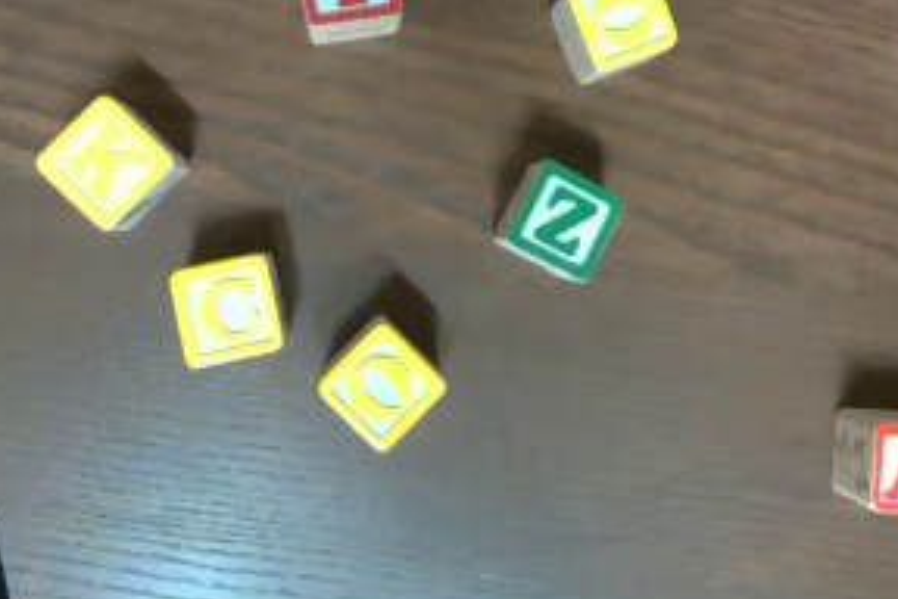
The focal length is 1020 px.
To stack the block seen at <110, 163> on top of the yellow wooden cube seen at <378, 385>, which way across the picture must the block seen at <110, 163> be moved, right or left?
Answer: right
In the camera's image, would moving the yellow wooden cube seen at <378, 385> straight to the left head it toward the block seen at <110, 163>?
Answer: yes
